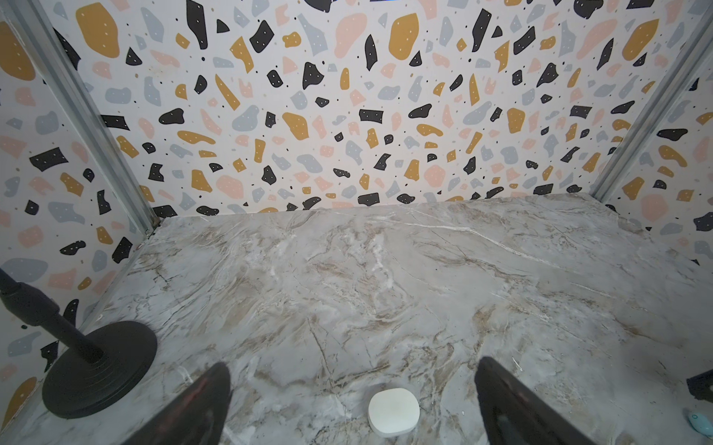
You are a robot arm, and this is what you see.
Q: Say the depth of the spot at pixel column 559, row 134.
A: Approximately 61cm.
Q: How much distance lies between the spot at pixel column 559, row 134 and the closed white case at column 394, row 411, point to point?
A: Approximately 71cm.
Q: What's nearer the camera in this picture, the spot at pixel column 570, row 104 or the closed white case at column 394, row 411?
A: The closed white case at column 394, row 411.
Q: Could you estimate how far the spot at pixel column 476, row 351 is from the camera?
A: Approximately 36cm.
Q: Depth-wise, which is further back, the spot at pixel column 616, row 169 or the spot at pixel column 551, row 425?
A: The spot at pixel column 616, row 169.
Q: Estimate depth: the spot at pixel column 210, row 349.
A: Approximately 36cm.
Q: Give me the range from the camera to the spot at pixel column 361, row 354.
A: Approximately 36cm.
